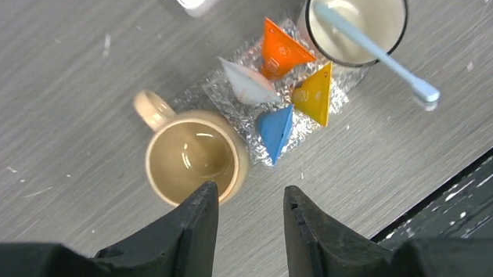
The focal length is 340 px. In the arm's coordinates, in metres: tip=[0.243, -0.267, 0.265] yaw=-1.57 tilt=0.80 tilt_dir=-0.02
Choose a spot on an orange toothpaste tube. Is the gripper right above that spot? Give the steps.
Orange toothpaste tube: at (286, 54)
Going straight down, the gripper lands at: (248, 154)
Error right in the picture: about 0.029 m
Error up in the picture: about 0.082 m
Picture right, in the arm's axes = (cos(yaw), sin(yaw)) = (cos(-1.57), sin(-1.57)) = (0.001, -1.000)
Picture up, in the arm's axes = (-sin(yaw), cos(yaw)) = (1.000, 0.001)
Move = error right * picture right + error up * picture up = 0.029 * (0.001, -1.000) + 0.082 * (1.000, 0.001) = (0.082, -0.029) m
Goal = tip + move = (0.243, -0.267) + (0.082, -0.029) = (0.325, -0.296) m
Distance to move = sqrt(0.082^2 + (-0.029)^2) = 0.087 m
Lined up (within 0.02 m)? 0.087 >= 0.02, so no
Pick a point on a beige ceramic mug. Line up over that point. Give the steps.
Beige ceramic mug: at (196, 150)
Going straight down, the gripper lands at: (248, 154)
Error right in the picture: about -0.060 m
Error up in the picture: about -0.001 m
Picture right, in the arm's axes = (cos(yaw), sin(yaw)) = (cos(-1.57), sin(-1.57)) = (0.001, -1.000)
Picture up, in the arm's axes = (-sin(yaw), cos(yaw)) = (1.000, 0.001)
Move = error right * picture right + error up * picture up = -0.060 * (0.001, -1.000) + (-0.001) * (1.000, 0.001) = (-0.001, 0.060) m
Goal = tip + move = (0.243, -0.267) + (-0.001, 0.060) = (0.242, -0.207) m
Distance to move = sqrt((-0.001)^2 + 0.060^2) = 0.060 m
Lined up already (within 0.02 m)? 0.060 >= 0.02, so no
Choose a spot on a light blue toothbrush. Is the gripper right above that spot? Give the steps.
Light blue toothbrush: at (426, 91)
Going straight down, the gripper lands at: (248, 154)
Error right in the picture: about 0.129 m
Error up in the picture: about 0.052 m
Picture right, in the arm's axes = (cos(yaw), sin(yaw)) = (cos(-1.57), sin(-1.57)) = (0.001, -1.000)
Picture up, in the arm's axes = (-sin(yaw), cos(yaw)) = (1.000, 0.001)
Move = error right * picture right + error up * picture up = 0.129 * (0.001, -1.000) + 0.052 * (1.000, 0.001) = (0.052, -0.129) m
Goal = tip + move = (0.243, -0.267) + (0.052, -0.129) = (0.295, -0.396) m
Distance to move = sqrt(0.052^2 + (-0.129)^2) = 0.139 m
Lined up (within 0.02 m)? 0.139 >= 0.02, so no
